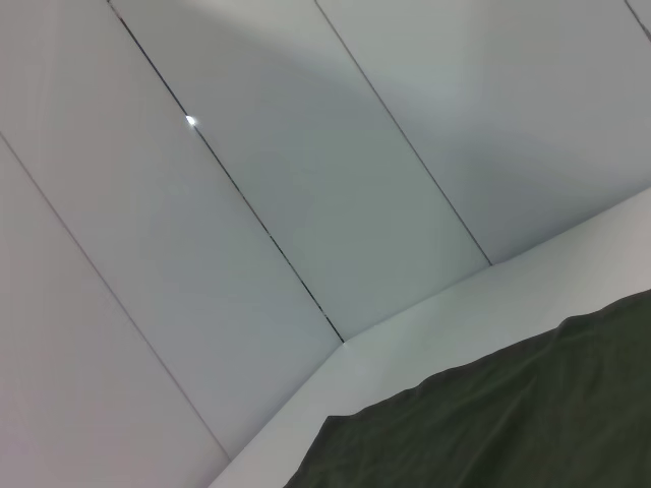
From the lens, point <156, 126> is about 51.4 inches away.
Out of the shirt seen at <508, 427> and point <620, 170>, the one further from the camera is point <620, 170>.
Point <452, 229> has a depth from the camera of 45.5 inches.
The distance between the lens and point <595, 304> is 26.3 inches.
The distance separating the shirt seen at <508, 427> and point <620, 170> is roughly 23.9 inches.
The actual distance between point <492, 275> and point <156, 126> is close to 29.6 inches.
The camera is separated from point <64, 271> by 40.3 inches.
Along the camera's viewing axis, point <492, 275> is 42.3 inches out.
